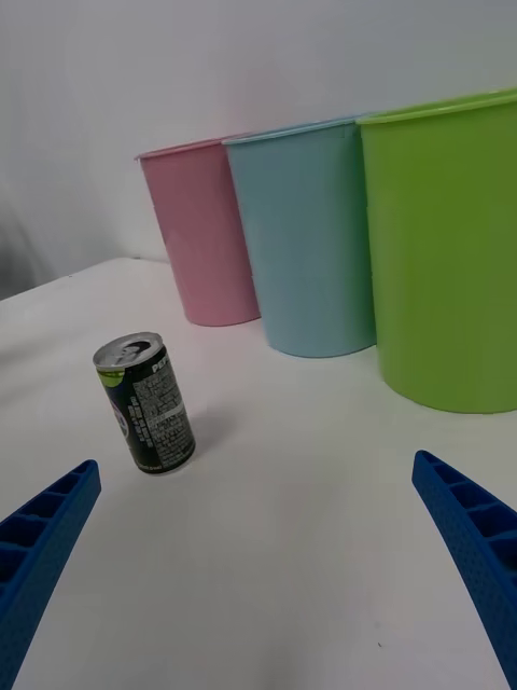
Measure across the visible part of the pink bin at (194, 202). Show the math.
Actual size ≈ 22.1 cm
Opposite edges: (180, 146), (222, 325)
Size in pixels = √((222 − 180)² + (325 − 146)²) = 184 px
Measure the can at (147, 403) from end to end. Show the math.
Actual size ≈ 11.2 cm
Opposite edges: (122, 336), (173, 468)
Size in pixels = √((173 − 122)² + (468 − 336)²) = 142 px
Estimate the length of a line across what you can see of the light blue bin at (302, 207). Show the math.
Actual size ≈ 22.3 cm
Opposite edges: (289, 127), (335, 355)
Size in pixels = √((335 − 289)² + (355 − 127)²) = 233 px
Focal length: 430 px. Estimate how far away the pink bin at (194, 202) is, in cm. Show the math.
Distance = focal length × actual size ÷ size in pixels = 430 × 22.1 ÷ 184 = 51.6 cm
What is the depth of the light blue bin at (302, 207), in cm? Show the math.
Distance = focal length × actual size ÷ size in pixels = 430 × 22.3 ÷ 233 = 41.2 cm
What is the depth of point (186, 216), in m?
0.50
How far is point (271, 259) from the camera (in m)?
0.42
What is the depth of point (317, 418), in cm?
36.8
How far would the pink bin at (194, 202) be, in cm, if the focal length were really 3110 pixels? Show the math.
Distance = focal length × actual size ÷ size in pixels = 3110 × 22.1 ÷ 184 = 373.5 cm
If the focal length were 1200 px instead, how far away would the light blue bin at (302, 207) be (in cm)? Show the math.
Distance = focal length × actual size ÷ size in pixels = 1200 × 22.3 ÷ 233 = 114.8 cm
